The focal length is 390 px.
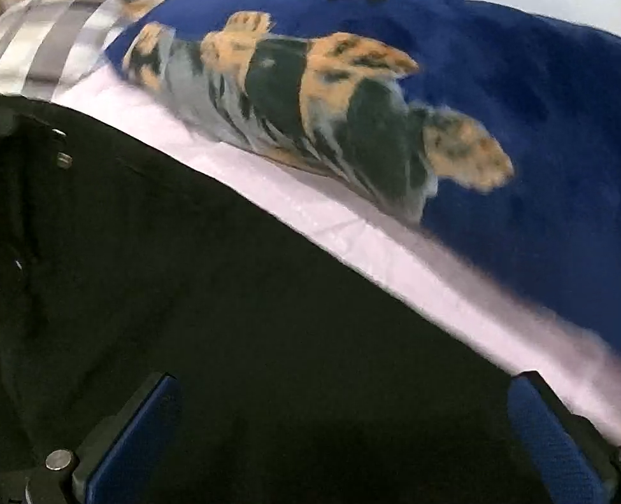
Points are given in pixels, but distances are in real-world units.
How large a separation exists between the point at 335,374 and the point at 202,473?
0.267 feet

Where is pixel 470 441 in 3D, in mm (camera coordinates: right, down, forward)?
(70, 85, 149)

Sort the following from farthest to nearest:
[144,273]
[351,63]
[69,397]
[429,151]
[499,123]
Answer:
[144,273] > [69,397] > [351,63] > [429,151] > [499,123]

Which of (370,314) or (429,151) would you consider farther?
(370,314)

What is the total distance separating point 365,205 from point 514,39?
0.424 ft

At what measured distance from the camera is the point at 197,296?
216 millimetres

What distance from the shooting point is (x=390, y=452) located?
15.4cm

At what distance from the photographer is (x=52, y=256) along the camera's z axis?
9.69 inches

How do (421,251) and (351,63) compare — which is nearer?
(351,63)

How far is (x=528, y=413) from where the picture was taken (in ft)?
0.291

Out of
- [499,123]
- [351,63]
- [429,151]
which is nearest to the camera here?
[499,123]

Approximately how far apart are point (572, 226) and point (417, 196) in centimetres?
6.5

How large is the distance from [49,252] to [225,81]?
0.179m

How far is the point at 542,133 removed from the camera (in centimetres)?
11.0

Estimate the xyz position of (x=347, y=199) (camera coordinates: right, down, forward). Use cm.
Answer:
(2.2, -3.1, 23.2)

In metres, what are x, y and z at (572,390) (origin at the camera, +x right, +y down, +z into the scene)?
(0.123, 0.066, 0.147)

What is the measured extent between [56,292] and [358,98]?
231 mm

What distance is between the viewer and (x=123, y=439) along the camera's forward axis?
7.5 cm

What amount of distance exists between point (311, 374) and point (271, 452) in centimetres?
4.3

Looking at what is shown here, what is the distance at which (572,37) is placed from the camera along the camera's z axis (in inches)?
4.23

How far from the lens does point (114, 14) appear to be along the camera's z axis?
501 mm

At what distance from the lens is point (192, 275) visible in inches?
8.81

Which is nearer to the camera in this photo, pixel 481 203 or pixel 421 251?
pixel 481 203
